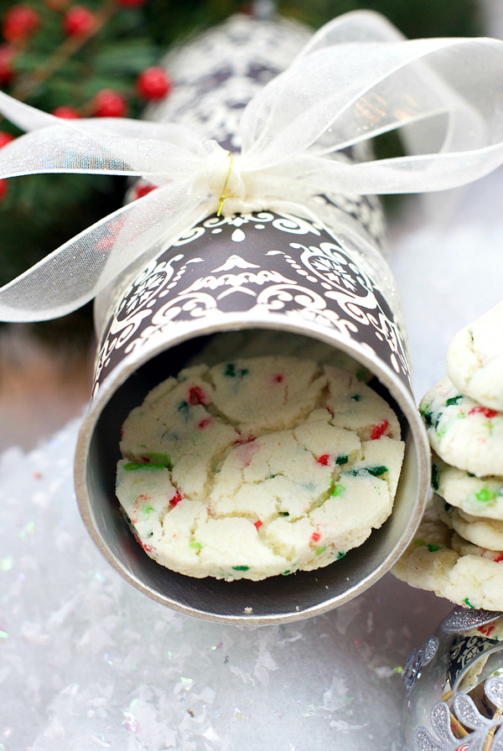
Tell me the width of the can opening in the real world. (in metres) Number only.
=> 0.073
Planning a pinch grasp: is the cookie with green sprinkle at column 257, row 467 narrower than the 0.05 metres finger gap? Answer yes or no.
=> no
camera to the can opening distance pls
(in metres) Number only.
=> 0.193
